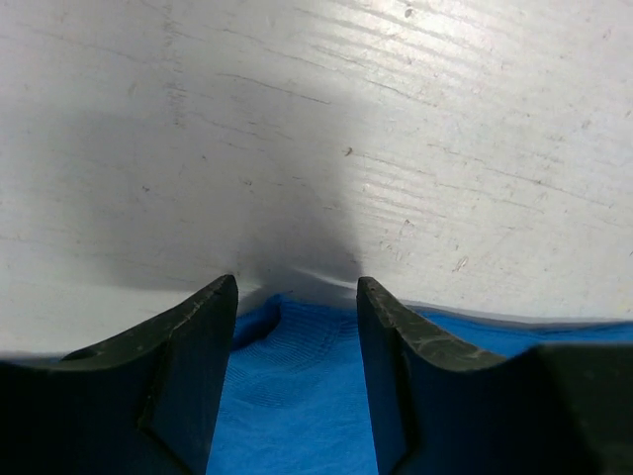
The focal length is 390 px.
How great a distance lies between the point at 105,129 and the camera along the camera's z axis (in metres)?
0.115

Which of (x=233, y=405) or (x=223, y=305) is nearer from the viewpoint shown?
(x=223, y=305)

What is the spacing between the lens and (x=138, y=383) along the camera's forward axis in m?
0.066

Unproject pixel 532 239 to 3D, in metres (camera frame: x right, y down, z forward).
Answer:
(0.089, -0.001, 0.154)

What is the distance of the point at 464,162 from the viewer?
0.435 feet

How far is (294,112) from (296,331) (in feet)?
0.285

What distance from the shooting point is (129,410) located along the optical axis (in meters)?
0.062

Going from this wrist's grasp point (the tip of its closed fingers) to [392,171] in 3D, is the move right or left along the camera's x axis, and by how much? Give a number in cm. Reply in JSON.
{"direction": "right", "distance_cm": 3.4}

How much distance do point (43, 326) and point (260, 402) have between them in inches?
3.76

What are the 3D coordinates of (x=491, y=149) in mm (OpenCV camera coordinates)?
(62, -31, 131)

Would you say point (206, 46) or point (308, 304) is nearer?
point (206, 46)

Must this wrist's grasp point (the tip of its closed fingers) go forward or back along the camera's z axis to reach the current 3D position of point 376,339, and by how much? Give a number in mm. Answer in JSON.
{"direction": "back", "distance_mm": 53}

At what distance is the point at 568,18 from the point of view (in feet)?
0.364

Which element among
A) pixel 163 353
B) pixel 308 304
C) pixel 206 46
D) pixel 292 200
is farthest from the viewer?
pixel 308 304

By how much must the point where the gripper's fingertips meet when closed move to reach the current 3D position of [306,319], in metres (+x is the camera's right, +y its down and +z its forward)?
(0.004, 0.015, 0.010)

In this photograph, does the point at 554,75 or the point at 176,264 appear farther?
the point at 176,264

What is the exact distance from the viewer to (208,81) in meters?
0.111

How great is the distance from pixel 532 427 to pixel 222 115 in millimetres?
108

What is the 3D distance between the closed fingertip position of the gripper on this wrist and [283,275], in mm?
6

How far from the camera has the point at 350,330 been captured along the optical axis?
0.535ft

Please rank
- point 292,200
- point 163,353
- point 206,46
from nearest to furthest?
point 163,353 → point 206,46 → point 292,200

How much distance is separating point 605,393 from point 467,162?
4.41 inches

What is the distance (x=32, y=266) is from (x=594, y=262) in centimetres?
22.3

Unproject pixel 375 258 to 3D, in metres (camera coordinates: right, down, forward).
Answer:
(0.026, 0.007, 0.151)

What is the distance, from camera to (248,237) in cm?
14.0

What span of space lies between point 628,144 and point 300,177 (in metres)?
0.116

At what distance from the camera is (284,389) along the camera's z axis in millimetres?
172
